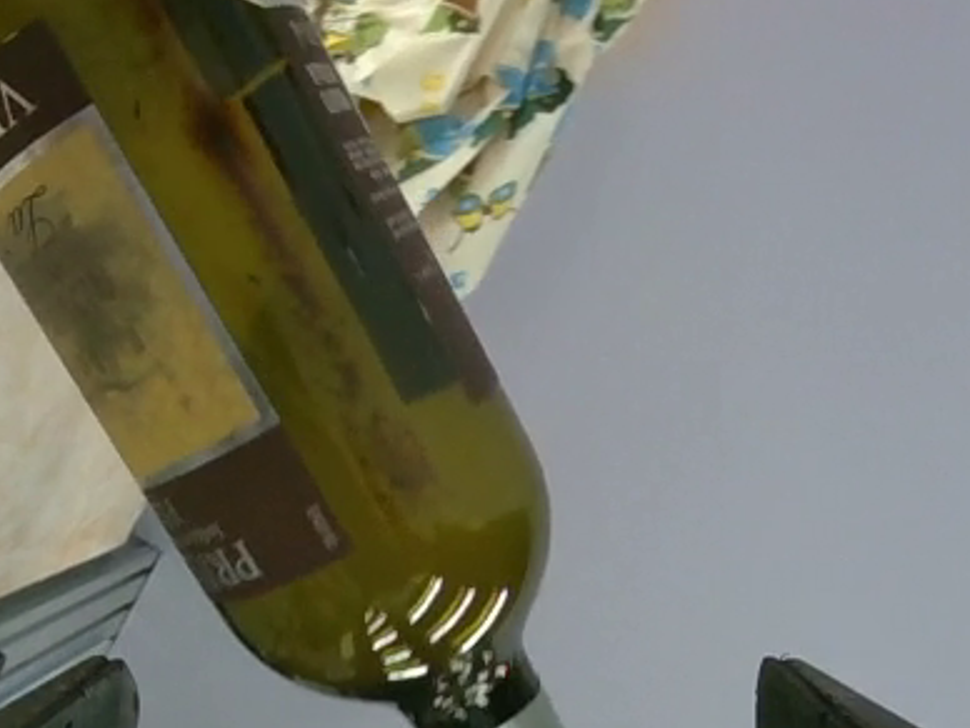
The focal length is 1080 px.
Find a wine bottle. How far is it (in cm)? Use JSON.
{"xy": [98, 51], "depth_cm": 17.4}
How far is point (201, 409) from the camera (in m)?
0.193
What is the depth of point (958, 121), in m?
0.667
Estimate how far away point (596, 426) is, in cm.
72.2
